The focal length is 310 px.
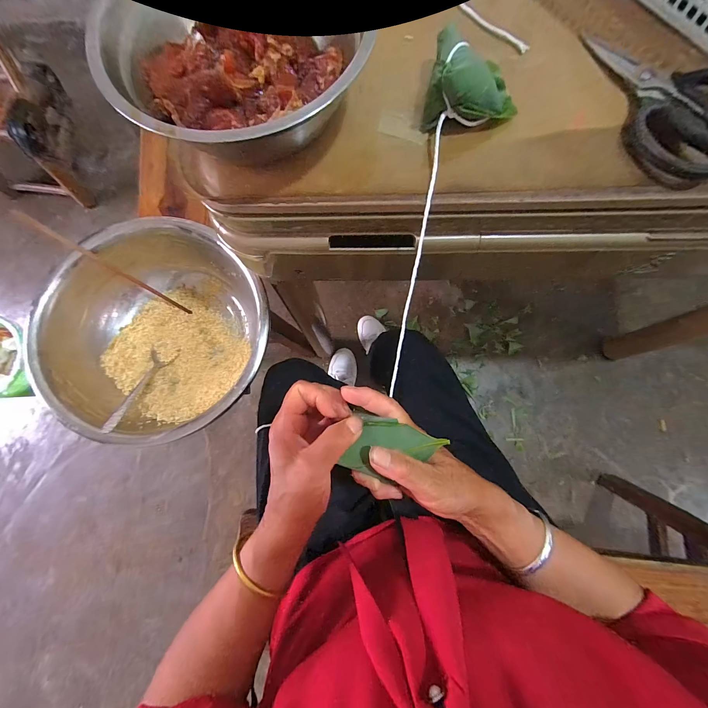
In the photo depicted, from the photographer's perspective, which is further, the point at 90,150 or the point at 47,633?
the point at 90,150

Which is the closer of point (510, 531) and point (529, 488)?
point (510, 531)

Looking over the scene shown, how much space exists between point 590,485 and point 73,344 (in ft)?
4.231

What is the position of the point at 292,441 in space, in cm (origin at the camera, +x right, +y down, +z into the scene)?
(-4.9, 7.0, 24.9)

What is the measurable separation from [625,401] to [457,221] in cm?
102.1

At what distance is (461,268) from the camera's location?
1046mm

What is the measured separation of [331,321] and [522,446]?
2.339 ft

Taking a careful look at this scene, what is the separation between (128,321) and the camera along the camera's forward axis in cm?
54.0

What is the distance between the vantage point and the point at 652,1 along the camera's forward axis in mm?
285

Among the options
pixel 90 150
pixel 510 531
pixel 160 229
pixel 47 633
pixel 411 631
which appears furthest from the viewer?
pixel 90 150

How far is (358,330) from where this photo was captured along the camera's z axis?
1019 millimetres

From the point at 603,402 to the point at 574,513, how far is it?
34.8 cm

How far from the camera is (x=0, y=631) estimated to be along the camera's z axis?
96.0 cm

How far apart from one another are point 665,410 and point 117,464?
1.721 meters

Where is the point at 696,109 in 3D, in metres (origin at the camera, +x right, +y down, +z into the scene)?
(0.287, -0.205, 0.260)

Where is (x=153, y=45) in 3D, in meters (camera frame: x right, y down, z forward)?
(-0.168, -0.258, 0.258)

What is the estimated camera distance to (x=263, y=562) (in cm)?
24.4

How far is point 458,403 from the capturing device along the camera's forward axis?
0.486 metres

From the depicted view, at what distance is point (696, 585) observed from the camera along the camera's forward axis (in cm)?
45.0

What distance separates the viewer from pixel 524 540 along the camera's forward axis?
0.262m

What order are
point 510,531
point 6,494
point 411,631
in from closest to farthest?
1. point 411,631
2. point 510,531
3. point 6,494

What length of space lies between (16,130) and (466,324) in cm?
149.1

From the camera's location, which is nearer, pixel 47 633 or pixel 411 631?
pixel 411 631
